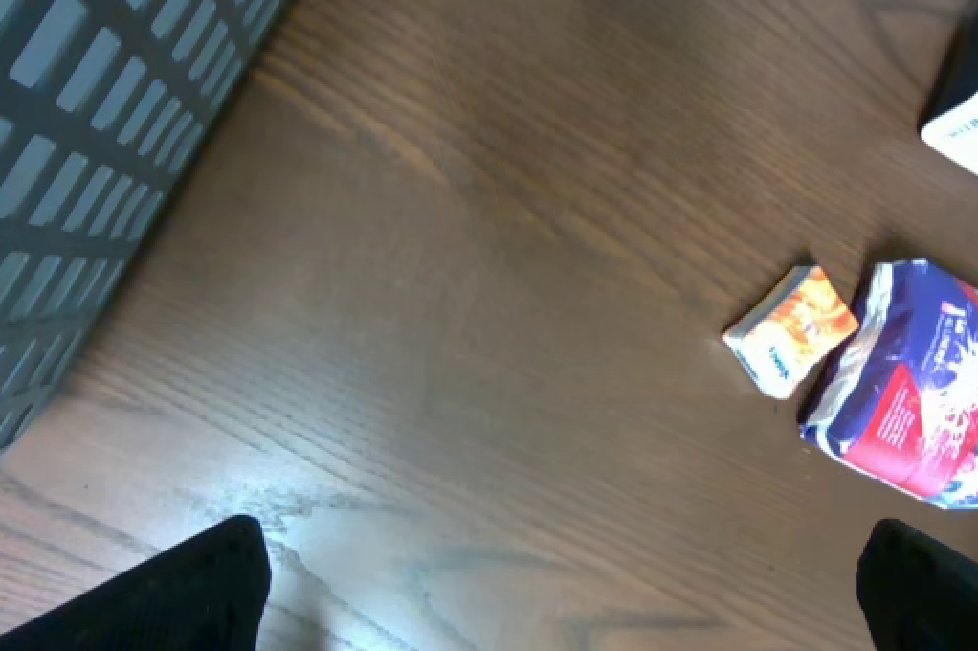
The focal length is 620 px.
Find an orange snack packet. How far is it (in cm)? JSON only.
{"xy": [799, 322], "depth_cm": 38.5}
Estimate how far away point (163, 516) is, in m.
0.336
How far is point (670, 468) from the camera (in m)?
0.404
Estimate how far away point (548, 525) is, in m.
0.386
